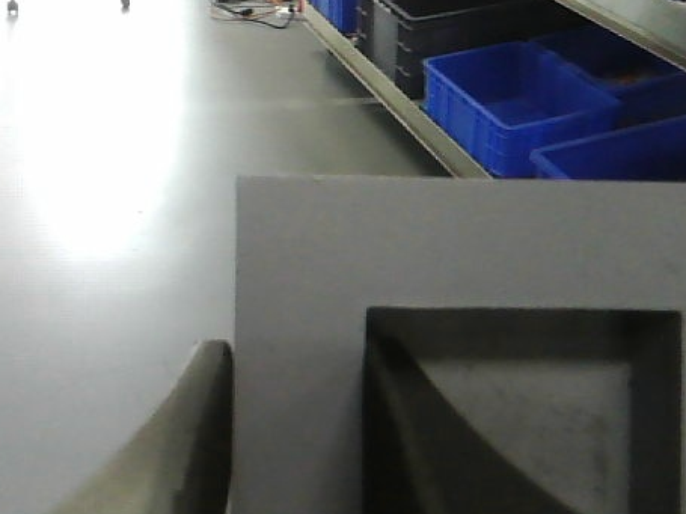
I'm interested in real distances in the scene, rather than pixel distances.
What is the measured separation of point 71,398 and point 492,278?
1.407 meters

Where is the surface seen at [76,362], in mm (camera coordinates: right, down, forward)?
(-530, 210, 1468)

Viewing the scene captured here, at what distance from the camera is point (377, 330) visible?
4.63 inches

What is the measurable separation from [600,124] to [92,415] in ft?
4.345

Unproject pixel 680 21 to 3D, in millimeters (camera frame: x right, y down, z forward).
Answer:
(572, -401, 1283)

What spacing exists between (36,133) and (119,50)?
679mm

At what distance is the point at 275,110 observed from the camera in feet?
8.007

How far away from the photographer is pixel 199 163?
2113mm

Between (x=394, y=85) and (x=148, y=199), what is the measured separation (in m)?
0.819

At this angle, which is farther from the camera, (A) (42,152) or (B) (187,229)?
(A) (42,152)

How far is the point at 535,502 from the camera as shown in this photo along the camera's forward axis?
0.079 meters

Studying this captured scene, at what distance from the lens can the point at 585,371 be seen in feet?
0.415

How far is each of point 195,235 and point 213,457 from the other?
5.812 ft

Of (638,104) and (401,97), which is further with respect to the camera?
(401,97)

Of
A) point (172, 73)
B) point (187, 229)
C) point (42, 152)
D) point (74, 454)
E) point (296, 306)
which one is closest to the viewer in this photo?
point (296, 306)

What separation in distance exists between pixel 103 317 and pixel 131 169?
61.3 centimetres

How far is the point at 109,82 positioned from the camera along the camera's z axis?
97.19 inches

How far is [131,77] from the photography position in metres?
2.521

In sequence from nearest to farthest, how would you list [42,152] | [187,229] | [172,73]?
[187,229]
[42,152]
[172,73]

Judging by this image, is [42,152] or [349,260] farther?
[42,152]

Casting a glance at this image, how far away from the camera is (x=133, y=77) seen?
8.276ft

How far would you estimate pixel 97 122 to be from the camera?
2.237 metres

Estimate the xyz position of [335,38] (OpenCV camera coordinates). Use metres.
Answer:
(-0.026, -0.767, 2.561)
